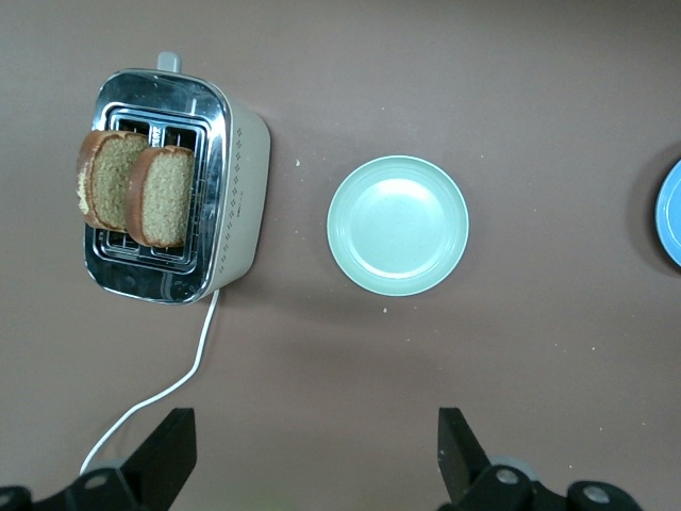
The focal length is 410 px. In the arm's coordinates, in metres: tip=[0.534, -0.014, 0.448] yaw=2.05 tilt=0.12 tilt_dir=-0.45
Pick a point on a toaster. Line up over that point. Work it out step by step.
Toaster: pixel (178, 109)
Going straight down, the gripper lands at: (367, 252)
Gap right in the image ≈ -0.186 m
Gap up in the image ≈ 0.177 m
Image right, in the arm's axes = (cos(yaw), sin(yaw)) = (cos(2.05), sin(2.05)) = (-0.461, 0.887)
Image up, in the arm's axes = (-sin(yaw), cos(yaw)) = (-0.887, -0.461)
Move = gap right × image right + gap up × image up = -0.186 × (-0.461, 0.887) + 0.177 × (-0.887, -0.461) = (-0.071, -0.247) m
Goal = tip + move = (0.534, -0.014) + (-0.071, -0.247) = (0.463, -0.261) m
Distance to move = √((-0.071)² + (-0.247)²) = 0.257 m
Already lined up (within 0.02 m)? 0.257 ≥ 0.02, so no
